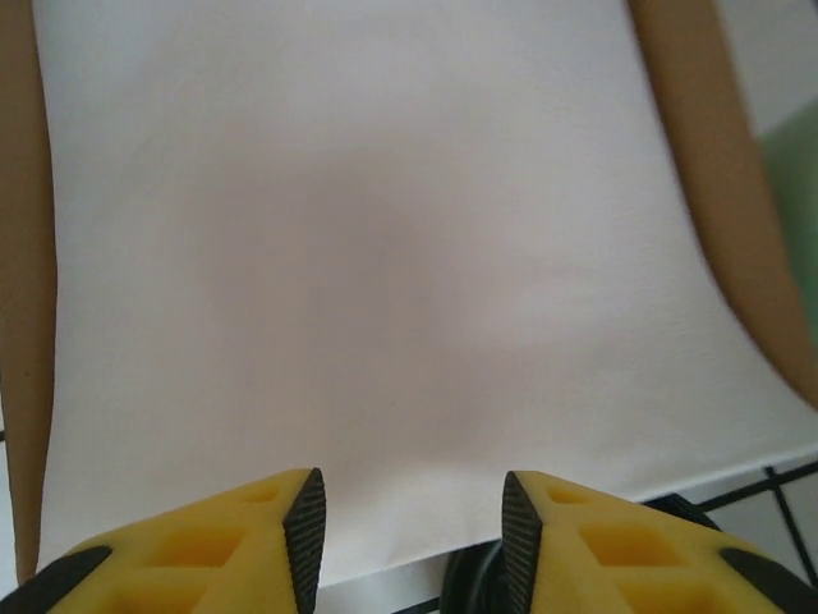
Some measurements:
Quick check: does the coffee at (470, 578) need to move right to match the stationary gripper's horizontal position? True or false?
False

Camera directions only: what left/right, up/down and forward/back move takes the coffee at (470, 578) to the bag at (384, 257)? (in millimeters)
left by 27, up by 100, forward by 3

